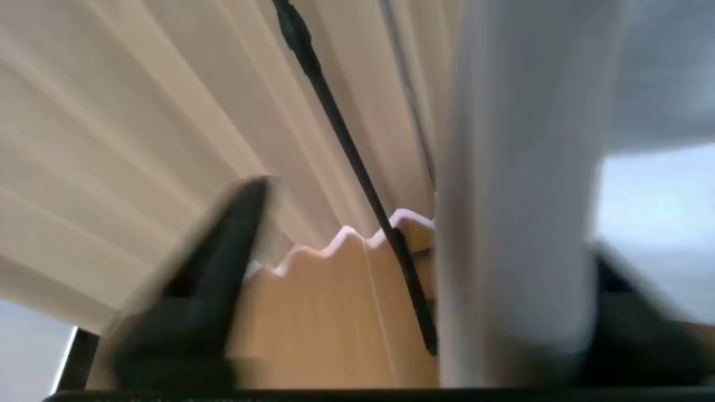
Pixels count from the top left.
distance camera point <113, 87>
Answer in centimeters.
It's roughly 73.4 centimeters from the lens.
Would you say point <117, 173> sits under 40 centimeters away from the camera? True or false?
false
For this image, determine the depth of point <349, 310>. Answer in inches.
Around 44.6 inches.
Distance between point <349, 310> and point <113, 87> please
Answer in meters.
The distance is about 0.839 meters.
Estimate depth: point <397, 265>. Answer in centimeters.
116.0 centimeters, roughly.
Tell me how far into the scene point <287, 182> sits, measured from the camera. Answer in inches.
Maybe 39.7 inches.
